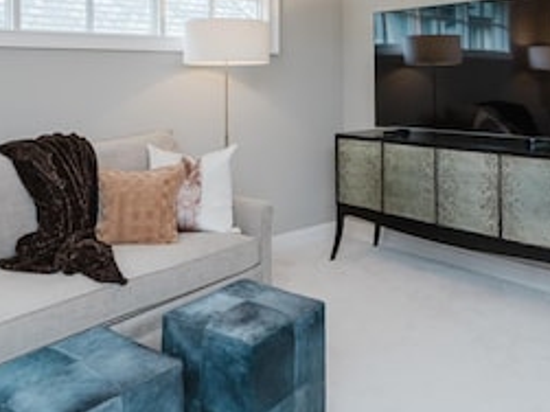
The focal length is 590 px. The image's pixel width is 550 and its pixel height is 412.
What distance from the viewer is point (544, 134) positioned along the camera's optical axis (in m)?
3.20

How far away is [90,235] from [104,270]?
392 mm

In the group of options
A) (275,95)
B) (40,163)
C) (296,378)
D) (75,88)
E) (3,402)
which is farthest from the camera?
(275,95)

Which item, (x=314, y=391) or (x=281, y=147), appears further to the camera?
(x=281, y=147)

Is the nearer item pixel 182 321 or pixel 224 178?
pixel 182 321

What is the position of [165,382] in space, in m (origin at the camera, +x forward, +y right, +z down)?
(1.85, -0.30, 0.49)

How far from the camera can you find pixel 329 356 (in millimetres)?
2864

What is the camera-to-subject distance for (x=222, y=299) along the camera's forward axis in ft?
7.63

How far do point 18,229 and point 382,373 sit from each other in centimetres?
176

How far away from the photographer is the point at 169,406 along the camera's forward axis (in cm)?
186

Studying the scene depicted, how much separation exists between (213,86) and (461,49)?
167 cm

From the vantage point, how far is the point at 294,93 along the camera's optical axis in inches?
173

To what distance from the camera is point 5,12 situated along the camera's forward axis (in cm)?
321

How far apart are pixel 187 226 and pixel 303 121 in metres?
1.64

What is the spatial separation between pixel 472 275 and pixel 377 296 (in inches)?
30.2

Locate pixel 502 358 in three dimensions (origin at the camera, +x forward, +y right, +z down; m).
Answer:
(2.79, 1.07, 0.69)

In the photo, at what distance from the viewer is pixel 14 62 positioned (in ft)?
10.6

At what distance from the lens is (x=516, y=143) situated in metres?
3.39

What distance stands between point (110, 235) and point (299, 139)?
1.91 meters

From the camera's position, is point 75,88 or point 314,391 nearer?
point 314,391

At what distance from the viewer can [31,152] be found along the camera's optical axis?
296 centimetres

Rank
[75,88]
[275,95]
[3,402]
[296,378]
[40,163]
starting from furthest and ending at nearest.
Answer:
[275,95]
[75,88]
[40,163]
[296,378]
[3,402]

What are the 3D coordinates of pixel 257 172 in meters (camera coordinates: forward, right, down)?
(4.32, -0.10, -0.27)
